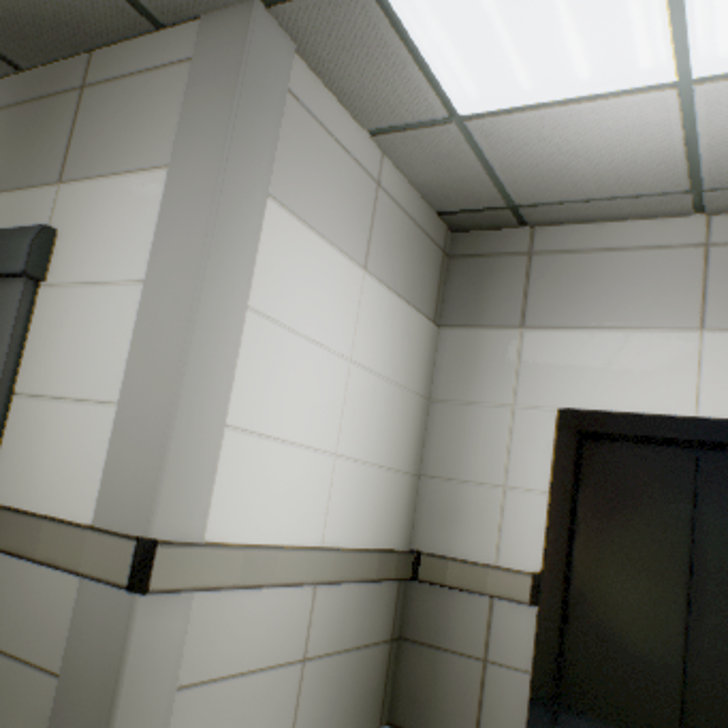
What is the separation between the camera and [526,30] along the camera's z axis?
8.98 feet

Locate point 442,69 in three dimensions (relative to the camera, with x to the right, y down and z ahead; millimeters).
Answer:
(339, -1292, 3036)

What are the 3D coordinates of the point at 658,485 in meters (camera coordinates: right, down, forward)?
(1.63, 0.68, 3.88)

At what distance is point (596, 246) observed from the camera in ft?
14.0

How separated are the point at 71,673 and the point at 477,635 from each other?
2.43 m

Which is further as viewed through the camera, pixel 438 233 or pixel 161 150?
pixel 438 233

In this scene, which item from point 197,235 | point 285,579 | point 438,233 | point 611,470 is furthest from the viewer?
point 438,233

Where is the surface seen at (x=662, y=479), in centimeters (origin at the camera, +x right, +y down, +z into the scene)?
(165, 64, 388)

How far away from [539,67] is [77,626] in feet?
9.39

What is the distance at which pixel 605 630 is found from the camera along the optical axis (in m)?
3.82

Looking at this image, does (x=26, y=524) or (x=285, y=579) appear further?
(x=285, y=579)

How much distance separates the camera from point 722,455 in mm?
3788

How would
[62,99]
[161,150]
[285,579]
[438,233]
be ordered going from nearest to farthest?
[161,150], [285,579], [62,99], [438,233]

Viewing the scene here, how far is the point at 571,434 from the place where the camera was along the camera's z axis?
403 centimetres

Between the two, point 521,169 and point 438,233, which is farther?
point 438,233

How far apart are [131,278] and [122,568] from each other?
1.14m

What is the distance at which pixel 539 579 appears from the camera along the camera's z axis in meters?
3.91

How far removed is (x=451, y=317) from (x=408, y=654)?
7.06 ft

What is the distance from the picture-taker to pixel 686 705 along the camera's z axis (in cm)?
358

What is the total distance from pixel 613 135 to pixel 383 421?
1.89 meters

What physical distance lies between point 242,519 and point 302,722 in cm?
120

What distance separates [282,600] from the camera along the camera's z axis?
311 centimetres

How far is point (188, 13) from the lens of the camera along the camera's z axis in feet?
9.47
